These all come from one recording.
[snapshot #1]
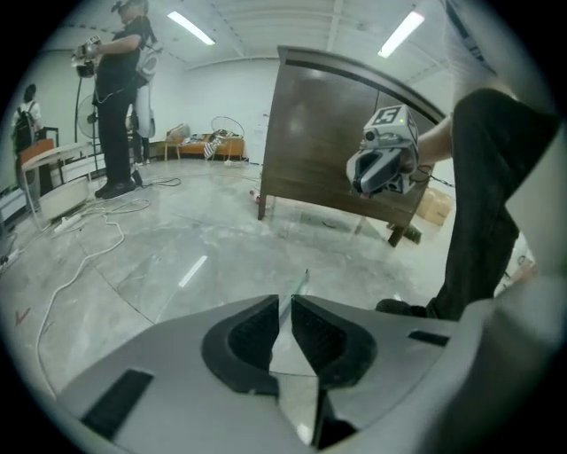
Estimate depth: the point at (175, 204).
That's 605 mm.
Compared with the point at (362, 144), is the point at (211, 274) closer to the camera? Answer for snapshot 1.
No
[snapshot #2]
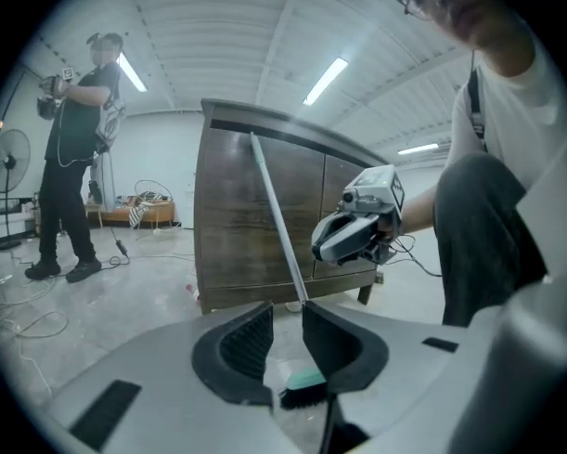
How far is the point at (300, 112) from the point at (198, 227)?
roughly 3845 mm
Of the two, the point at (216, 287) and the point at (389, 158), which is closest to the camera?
The point at (216, 287) is nearer.
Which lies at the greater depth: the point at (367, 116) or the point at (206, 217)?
The point at (367, 116) is the farther one.
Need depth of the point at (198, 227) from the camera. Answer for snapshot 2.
I'd say 354 mm.
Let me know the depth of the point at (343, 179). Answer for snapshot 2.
484 mm.
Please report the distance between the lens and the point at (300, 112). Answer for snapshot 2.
Somewhere near 2880 mm.
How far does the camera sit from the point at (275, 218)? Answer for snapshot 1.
Maybe 676 mm.
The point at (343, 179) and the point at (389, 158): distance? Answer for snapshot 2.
Approximately 5498 mm.
